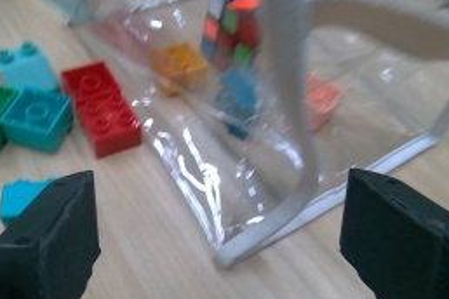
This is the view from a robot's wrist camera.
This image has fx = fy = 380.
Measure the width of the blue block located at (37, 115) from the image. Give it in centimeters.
About 3.8 cm.
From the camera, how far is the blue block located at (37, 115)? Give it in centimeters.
About 23.7 cm.
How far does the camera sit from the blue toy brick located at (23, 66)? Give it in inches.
About 9.6 in.
